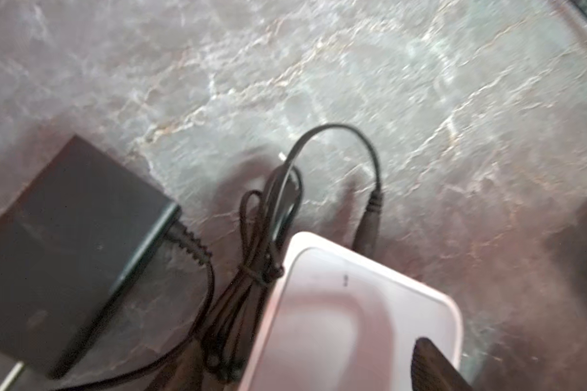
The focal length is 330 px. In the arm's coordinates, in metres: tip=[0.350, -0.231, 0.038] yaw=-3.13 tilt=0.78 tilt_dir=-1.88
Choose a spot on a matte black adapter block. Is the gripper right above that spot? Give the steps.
Matte black adapter block: at (32, 291)
Going straight down, the gripper lands at: (300, 358)
Offset right in the image ≈ -0.069 m
Offset up in the image ≈ 0.020 m
Image right, in the arm's axes = (cos(yaw), sin(yaw)) = (cos(-3.13), sin(-3.13)) = (-1.000, -0.012)
Image up, in the arm's axes = (-sin(yaw), cos(yaw)) = (0.012, -1.000)
Move = offset right · image right + offset up · image up = -0.069 · (-1.000, -0.012) + 0.020 · (0.012, -1.000) = (0.069, -0.019) m
Goal = tip + move = (0.350, -0.231) + (0.069, -0.019) = (0.419, -0.250) m
Distance to move = √(0.069² + (-0.019)²) = 0.072 m
Lined up (within 0.02 m)? 0.072 ≥ 0.02, so no
